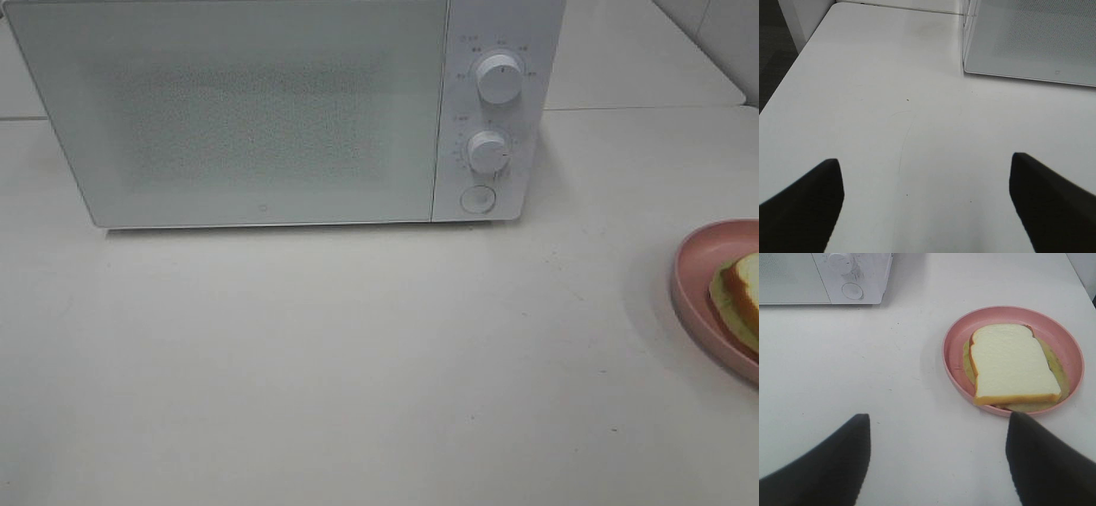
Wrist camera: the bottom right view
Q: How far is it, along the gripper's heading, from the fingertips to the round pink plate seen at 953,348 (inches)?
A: 12.8 inches.
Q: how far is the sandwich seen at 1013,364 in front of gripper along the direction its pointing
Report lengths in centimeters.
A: 24.9 centimeters.
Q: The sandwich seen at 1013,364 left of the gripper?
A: No.
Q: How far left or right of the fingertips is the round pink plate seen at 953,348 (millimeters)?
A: Right: 30 millimeters.
